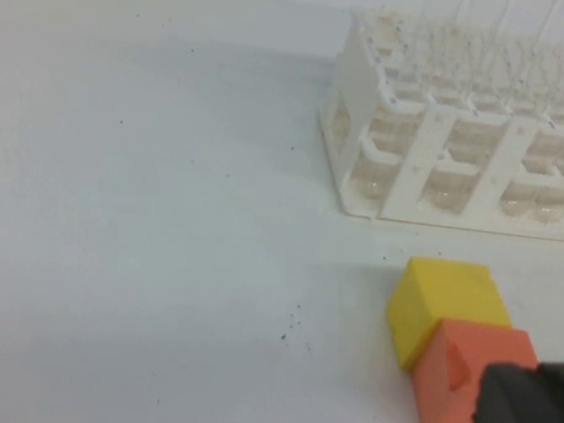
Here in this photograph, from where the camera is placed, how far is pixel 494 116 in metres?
0.377

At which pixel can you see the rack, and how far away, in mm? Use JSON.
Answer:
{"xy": [440, 140], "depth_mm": 382}

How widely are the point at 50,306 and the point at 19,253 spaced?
0.119ft

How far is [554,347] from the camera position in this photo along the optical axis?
0.362 metres

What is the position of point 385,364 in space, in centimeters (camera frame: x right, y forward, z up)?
(4.5, 32.8, -6.7)

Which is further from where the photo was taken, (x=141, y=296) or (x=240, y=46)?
(x=240, y=46)

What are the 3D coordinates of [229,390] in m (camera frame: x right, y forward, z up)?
(-0.021, 0.296, -0.071)

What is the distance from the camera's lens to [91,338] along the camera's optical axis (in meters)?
0.300

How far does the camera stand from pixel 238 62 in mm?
532

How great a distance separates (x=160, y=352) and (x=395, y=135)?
17.2 centimetres

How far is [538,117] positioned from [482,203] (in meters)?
0.056

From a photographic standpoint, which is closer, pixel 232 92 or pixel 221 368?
pixel 221 368

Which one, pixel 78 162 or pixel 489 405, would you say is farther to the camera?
pixel 78 162

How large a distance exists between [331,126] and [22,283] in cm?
21.9

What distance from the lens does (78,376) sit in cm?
28.4

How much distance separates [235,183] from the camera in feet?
1.352

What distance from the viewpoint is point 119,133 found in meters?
0.425

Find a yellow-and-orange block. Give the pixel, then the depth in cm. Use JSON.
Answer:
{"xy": [452, 337], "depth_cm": 29.1}

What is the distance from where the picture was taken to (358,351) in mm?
331
